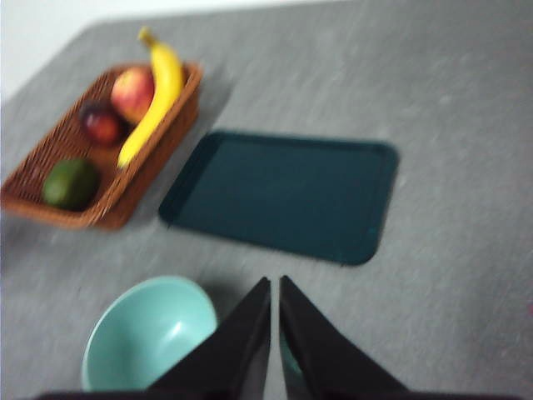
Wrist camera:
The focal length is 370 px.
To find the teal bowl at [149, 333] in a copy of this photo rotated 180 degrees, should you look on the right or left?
Right
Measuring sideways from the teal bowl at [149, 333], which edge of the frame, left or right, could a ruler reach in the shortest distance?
Left
